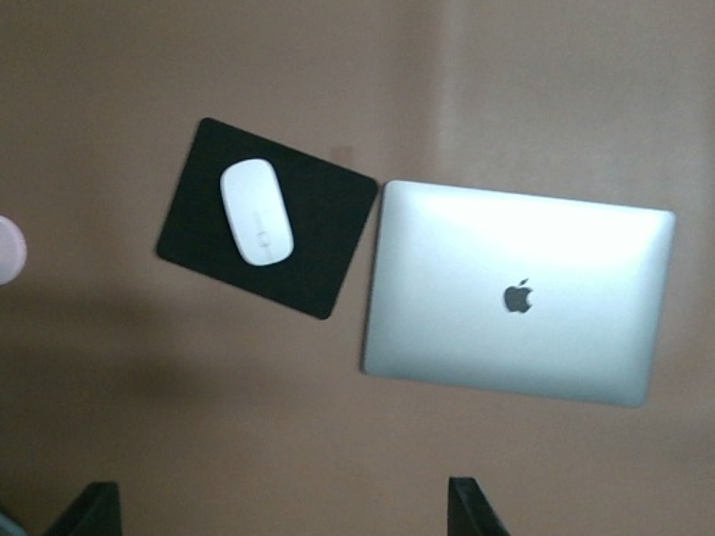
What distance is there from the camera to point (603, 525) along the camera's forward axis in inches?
24.50

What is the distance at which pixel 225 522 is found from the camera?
62.0 cm

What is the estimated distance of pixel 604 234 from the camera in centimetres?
59.8

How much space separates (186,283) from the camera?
1.975 feet

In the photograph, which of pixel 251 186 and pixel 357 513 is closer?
pixel 251 186

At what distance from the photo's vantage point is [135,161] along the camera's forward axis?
0.593 metres

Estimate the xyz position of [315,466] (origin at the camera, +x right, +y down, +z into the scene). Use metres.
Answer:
(-0.047, 0.222, 0.616)

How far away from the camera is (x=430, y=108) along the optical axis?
59.2 cm

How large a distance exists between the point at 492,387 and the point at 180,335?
34.5cm

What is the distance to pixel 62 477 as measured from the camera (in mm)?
615

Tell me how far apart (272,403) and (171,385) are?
115 mm

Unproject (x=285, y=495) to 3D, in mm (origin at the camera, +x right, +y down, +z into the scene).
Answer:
(-81, 257, 618)

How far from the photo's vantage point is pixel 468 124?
1.946 feet

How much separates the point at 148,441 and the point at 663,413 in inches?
22.36

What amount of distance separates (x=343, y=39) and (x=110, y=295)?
0.374 m

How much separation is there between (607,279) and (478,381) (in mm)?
173

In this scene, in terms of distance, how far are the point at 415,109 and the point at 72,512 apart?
1.746ft

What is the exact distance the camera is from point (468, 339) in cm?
60.3

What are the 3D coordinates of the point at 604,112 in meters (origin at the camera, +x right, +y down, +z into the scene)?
(0.255, -0.160, 0.593)
